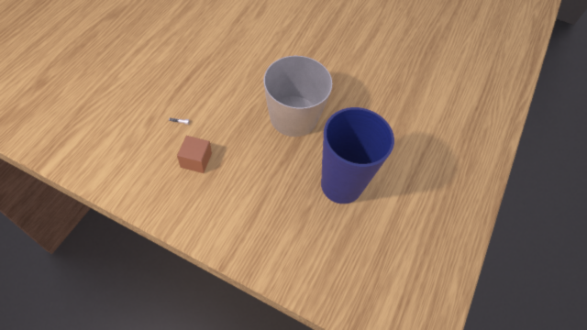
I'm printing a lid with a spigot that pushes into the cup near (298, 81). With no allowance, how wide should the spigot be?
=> 8.3 cm
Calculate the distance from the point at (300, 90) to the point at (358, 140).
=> 13.5 cm
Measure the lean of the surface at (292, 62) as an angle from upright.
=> 5°
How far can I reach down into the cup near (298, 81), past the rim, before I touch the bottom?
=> 7.0 cm
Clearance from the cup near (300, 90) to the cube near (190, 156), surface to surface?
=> 8.6 cm
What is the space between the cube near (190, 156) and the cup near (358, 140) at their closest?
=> 14.2 cm
